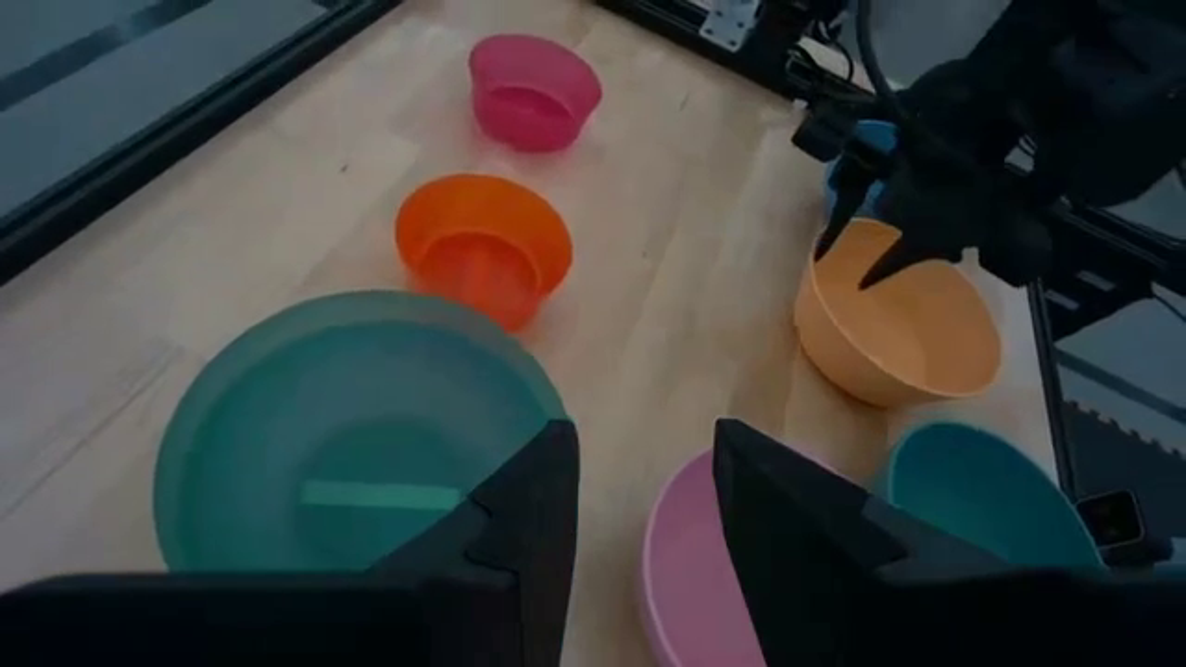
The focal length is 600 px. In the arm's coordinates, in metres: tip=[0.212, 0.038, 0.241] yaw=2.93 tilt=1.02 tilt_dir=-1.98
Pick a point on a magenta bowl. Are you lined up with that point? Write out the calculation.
Magenta bowl: pixel (697, 623)
Where the gripper would land, going straight down: (472, 660)
Error right in the image ~ 0.126 m
Error up in the image ~ 0.024 m
Image right, in the arm's axes = (cos(yaw), sin(yaw)) = (cos(2.93), sin(2.93)) = (-0.978, 0.210)
Image up, in the arm's axes = (-sin(yaw), cos(yaw)) = (-0.210, -0.978)
Move = error right * image right + error up * image up = 0.126 * (-0.978, 0.210) + 0.024 * (-0.210, -0.978) = (-0.128, 0.003) m
New position = tip + move = (0.212, 0.038) + (-0.128, 0.003) = (0.084, 0.041) m
Length of the move = sqrt((-0.128)**2 + 0.003**2) = 0.128 m
Lined up (within 0.02 m)? 0.128 >= 0.02, so no
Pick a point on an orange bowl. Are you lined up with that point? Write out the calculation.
Orange bowl: pixel (484, 243)
Where the gripper would land, going straight down: (472, 660)
Error right in the image ~ -0.027 m
Error up in the image ~ 0.279 m
Image right, in the arm's axes = (cos(yaw), sin(yaw)) = (cos(2.93), sin(2.93)) = (-0.978, 0.210)
Image up, in the arm's axes = (-sin(yaw), cos(yaw)) = (-0.210, -0.978)
Move = error right * image right + error up * image up = -0.027 * (-0.978, 0.210) + 0.279 * (-0.210, -0.978) = (-0.032, -0.279) m
New position = tip + move = (0.212, 0.038) + (-0.032, -0.279) = (0.180, -0.241) m
Length of the move = sqrt((-0.032)**2 + (-0.279)**2) = 0.281 m
Lined up (within 0.02 m)? 0.281 >= 0.02, so no
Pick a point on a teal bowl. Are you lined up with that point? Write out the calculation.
Teal bowl: pixel (957, 478)
Where the gripper would land, going straight down: (472, 660)
Error right in the image ~ 0.323 m
Error up in the image ~ 0.124 m
Image right, in the arm's axes = (cos(yaw), sin(yaw)) = (cos(2.93), sin(2.93)) = (-0.978, 0.210)
Image up, in the arm's axes = (-sin(yaw), cos(yaw)) = (-0.210, -0.978)
Move = error right * image right + error up * image up = 0.323 * (-0.978, 0.210) + 0.124 * (-0.210, -0.978) = (-0.342, -0.053) m
New position = tip + move = (0.212, 0.038) + (-0.342, -0.053) = (-0.130, -0.015) m
Length of the move = sqrt((-0.342)**2 + (-0.053)**2) = 0.346 m
Lined up (within 0.02 m)? 0.346 >= 0.02, so no
